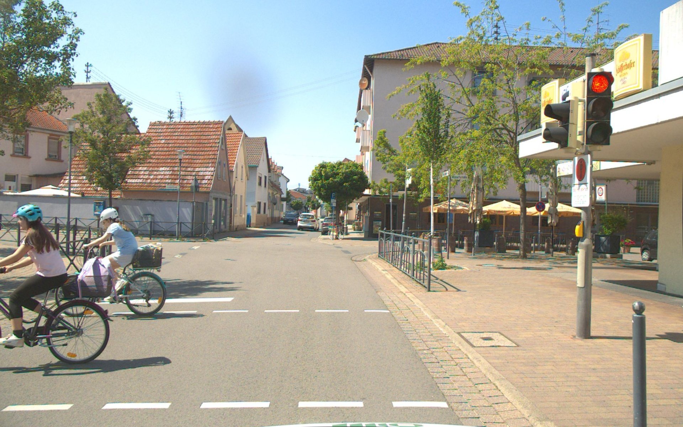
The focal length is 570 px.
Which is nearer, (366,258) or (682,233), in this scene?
(682,233)

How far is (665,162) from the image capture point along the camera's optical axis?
11227 millimetres

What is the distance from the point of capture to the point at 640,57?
28.7ft

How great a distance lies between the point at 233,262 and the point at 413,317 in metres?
11.1

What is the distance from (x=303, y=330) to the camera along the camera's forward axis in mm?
7349

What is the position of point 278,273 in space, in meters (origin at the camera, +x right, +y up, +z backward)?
(-1.77, -1.57, -14.81)

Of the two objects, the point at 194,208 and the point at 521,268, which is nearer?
the point at 521,268

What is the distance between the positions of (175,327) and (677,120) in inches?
294

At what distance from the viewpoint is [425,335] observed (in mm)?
7079

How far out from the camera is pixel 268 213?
66.8 m

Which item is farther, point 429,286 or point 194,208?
point 194,208

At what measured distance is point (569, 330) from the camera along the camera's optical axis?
23.6ft

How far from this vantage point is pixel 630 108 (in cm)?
885

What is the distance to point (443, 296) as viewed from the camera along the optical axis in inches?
403

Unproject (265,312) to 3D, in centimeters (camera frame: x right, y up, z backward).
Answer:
(-121, -144, -850)

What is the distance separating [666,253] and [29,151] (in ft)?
151

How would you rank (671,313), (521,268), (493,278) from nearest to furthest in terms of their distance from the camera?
(671,313) → (493,278) → (521,268)

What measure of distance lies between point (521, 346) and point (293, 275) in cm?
862

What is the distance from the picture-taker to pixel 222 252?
22.4m

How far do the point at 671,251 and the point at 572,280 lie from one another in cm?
210

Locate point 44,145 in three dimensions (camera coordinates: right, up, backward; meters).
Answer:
(-24.26, 4.90, -45.98)

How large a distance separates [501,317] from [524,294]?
243cm

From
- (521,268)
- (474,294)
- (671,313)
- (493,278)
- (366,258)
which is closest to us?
(671,313)
